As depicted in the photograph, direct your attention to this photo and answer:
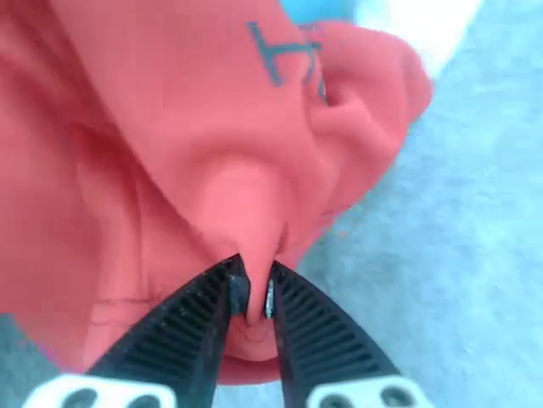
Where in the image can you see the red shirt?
(170, 127)

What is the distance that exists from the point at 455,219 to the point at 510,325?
81 mm

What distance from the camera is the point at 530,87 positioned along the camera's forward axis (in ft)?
0.676

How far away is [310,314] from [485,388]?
20.1 cm

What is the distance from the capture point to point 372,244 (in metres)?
0.208

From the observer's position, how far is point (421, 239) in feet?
0.698

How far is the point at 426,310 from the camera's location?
0.222 meters

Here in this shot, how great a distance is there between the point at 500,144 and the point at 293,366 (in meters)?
0.184

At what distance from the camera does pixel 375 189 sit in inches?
7.97

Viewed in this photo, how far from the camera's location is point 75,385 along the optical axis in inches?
2.82

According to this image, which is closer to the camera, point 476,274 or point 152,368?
point 152,368

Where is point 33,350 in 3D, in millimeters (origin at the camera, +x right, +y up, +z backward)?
(-116, -69, -179)

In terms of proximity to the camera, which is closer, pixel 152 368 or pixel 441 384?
pixel 152 368

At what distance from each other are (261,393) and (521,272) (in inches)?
6.60

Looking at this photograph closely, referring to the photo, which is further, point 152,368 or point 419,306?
point 419,306

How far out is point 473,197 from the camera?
214 millimetres

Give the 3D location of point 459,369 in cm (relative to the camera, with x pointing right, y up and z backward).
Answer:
(10.9, -10.0, -23.3)

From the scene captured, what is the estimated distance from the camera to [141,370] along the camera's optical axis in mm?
80
